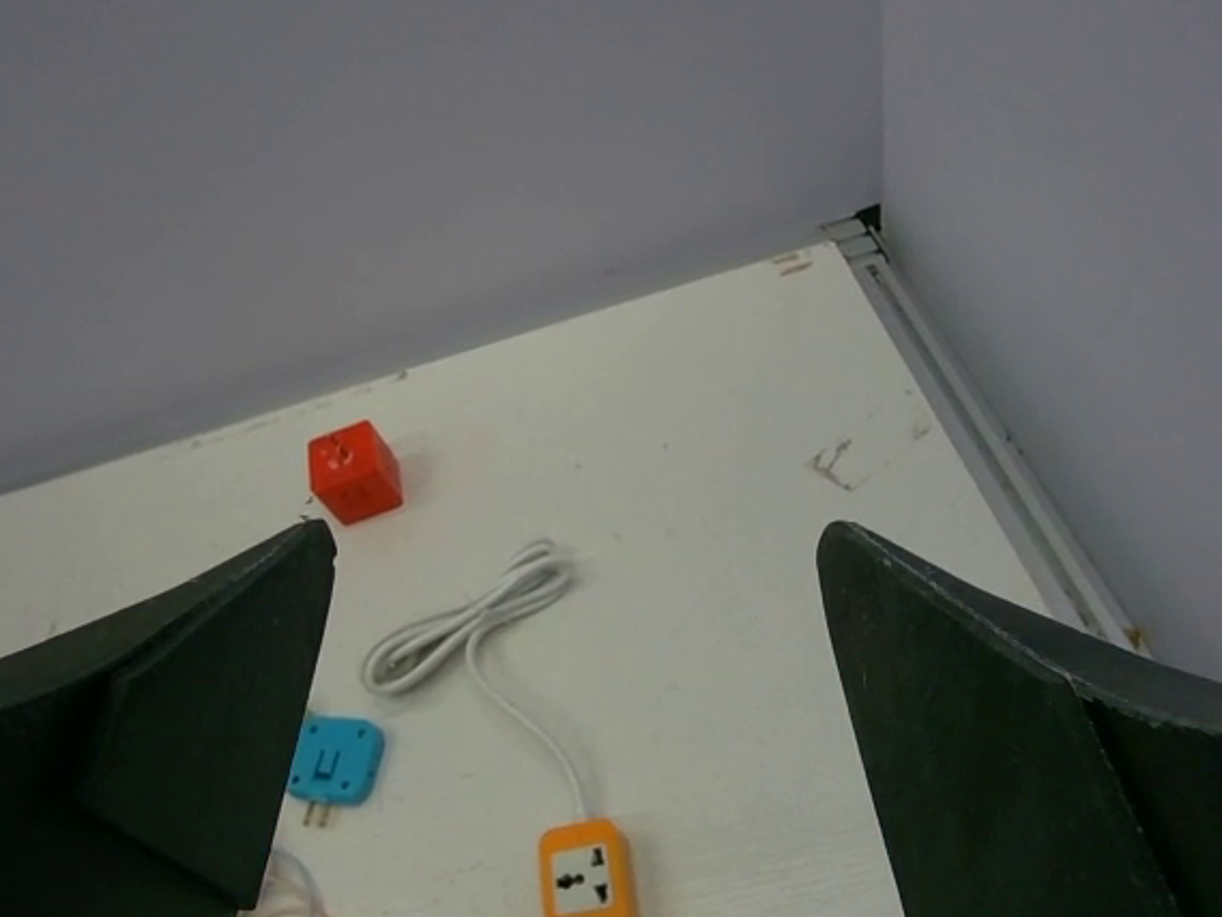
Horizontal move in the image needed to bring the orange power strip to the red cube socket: left.
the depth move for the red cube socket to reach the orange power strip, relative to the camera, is closer
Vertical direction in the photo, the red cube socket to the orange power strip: down.
